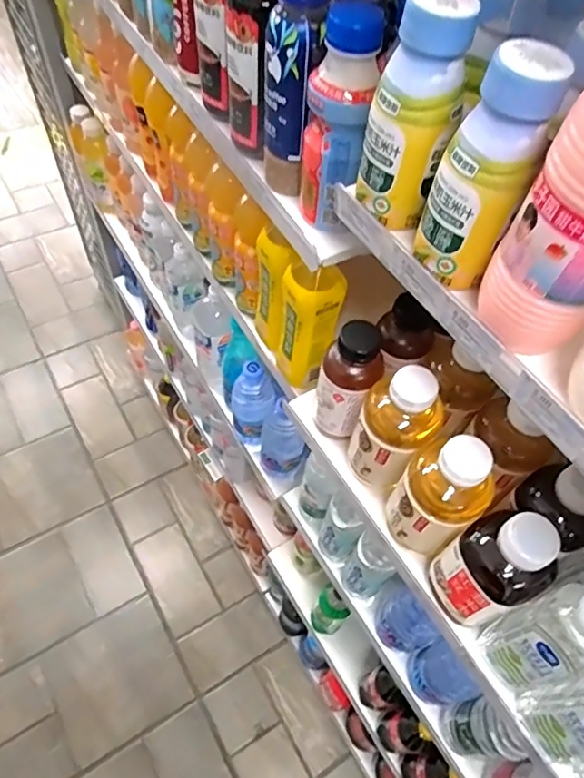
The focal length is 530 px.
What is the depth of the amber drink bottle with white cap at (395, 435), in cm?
51.0
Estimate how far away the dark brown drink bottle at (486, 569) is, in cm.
44.3
